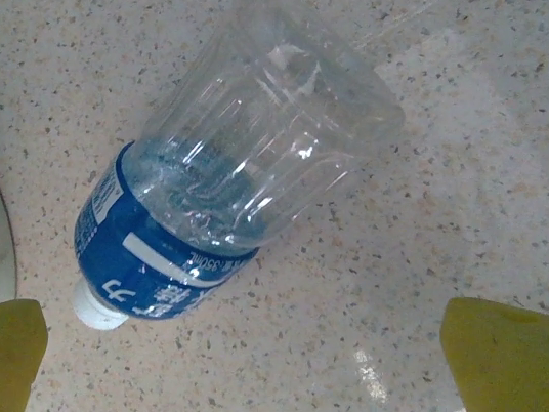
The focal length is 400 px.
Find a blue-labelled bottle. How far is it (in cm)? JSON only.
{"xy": [214, 197], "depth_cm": 12.0}
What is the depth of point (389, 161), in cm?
16.5
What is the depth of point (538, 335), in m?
0.07
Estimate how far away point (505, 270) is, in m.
0.15
